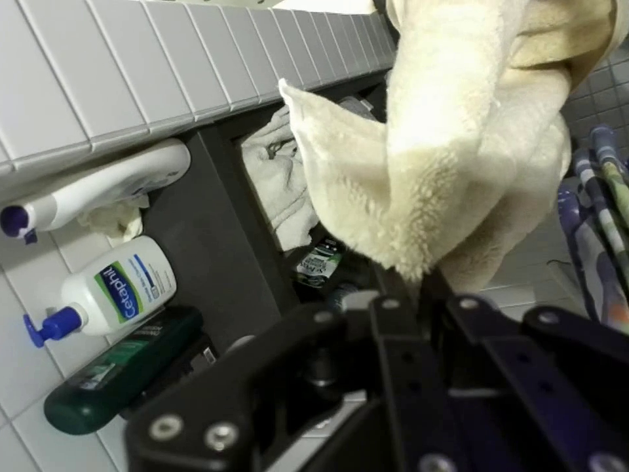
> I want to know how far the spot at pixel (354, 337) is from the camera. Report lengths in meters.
0.122
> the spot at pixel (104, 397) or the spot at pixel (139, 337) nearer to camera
spot at pixel (104, 397)
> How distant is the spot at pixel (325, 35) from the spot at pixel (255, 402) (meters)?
0.953
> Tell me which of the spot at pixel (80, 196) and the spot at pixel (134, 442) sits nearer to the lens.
spot at pixel (134, 442)
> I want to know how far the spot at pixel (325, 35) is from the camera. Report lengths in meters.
0.946
